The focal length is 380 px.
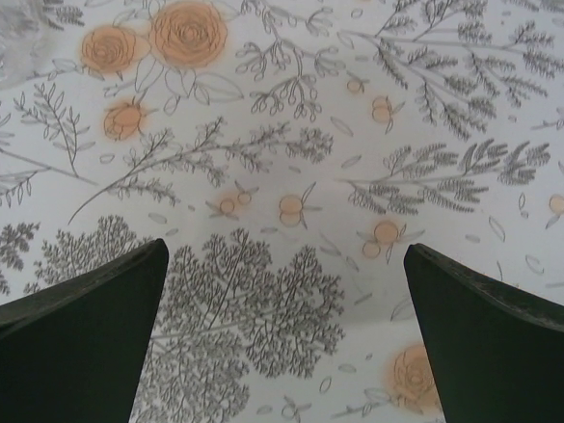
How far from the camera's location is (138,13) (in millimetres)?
196

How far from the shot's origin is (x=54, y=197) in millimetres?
181

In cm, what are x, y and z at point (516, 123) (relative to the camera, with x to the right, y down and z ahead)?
(12.2, -4.6, 19.3)

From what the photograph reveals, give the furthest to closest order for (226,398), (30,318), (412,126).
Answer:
(412,126), (226,398), (30,318)

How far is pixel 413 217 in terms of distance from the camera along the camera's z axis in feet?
0.604

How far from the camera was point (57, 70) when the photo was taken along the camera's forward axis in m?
0.190

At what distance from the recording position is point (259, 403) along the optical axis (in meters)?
0.171

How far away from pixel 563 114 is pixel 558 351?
0.593 feet

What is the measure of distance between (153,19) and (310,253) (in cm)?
14.5

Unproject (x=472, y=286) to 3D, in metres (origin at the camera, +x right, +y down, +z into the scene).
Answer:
(0.050, 0.020, 0.097)

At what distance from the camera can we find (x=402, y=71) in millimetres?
195

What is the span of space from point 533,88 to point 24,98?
26.2 cm

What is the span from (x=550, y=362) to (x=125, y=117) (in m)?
0.189

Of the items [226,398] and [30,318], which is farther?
[226,398]

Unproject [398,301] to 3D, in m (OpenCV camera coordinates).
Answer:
(0.055, 0.042, 0.178)

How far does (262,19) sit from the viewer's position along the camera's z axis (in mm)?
197

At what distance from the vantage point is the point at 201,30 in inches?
7.68

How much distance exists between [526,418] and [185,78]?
187 millimetres

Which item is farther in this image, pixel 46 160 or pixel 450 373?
pixel 46 160

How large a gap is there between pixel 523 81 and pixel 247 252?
6.72 inches

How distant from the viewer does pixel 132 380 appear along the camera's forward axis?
120 mm

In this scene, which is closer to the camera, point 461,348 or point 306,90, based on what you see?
point 461,348

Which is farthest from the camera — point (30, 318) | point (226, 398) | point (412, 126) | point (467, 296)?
point (412, 126)
